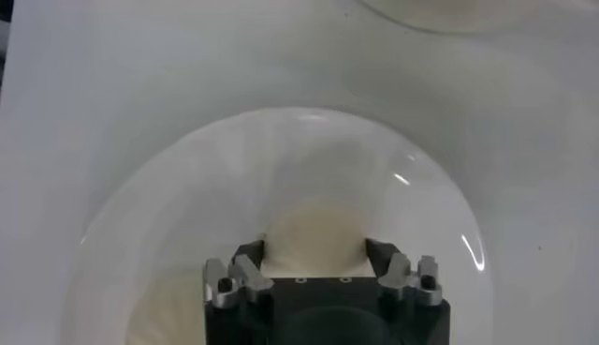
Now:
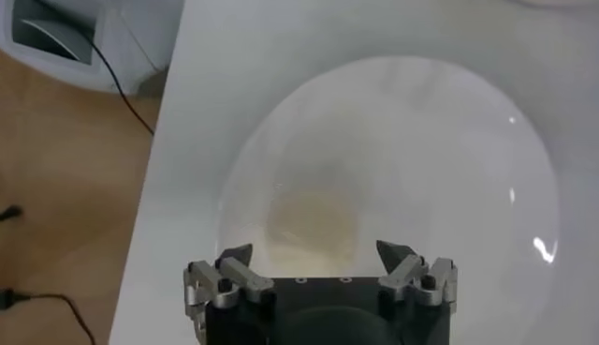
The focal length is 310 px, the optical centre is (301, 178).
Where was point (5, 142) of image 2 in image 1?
out of view
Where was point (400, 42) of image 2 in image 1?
[284, 87]
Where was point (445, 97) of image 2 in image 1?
[339, 149]
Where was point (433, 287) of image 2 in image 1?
on the gripper
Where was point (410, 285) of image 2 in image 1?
on the gripper
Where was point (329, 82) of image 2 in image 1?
[189, 147]
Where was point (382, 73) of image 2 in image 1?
[255, 131]
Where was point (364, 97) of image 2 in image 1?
[239, 159]
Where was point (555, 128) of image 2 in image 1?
[480, 168]
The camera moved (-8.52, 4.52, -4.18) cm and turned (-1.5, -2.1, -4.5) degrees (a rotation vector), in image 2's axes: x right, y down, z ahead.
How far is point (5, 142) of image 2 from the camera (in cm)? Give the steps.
Match in image 1: out of view, so can't triangulate
Estimated depth ~ 92.7 cm
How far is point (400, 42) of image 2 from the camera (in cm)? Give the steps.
Match in image 1: (284, 87)
Lens distortion: small
Corrected for the turn = (284, 87) rotated by (1.5, 2.1, 4.5) degrees = (303, 78)
Parallax in x = 303 - 400 = -97 px
Pixels from centre = 303 - 301 = 2 px
Depth = (focal length * move right - pixels from centre * move ahead) / parallax = (310 * (-8.52) - 2 * (-4.18)) / (-97) = (-2641.2 - (-8.36)) / (-97) = -2632.84 / (-97) = 27.1 cm
